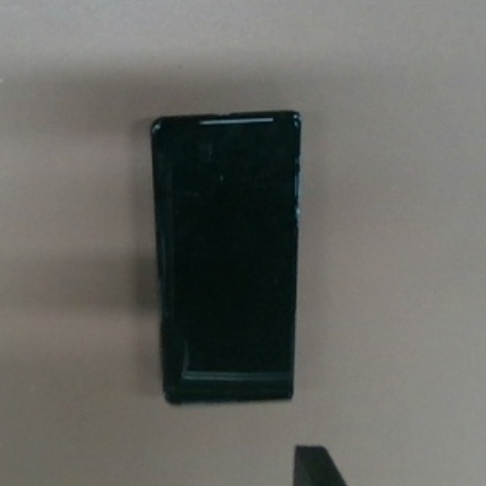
the phone seen at (x=225, y=170) physical width (millimetres):
71
measured depth of the phone seen at (x=225, y=170) (millimetres):
303
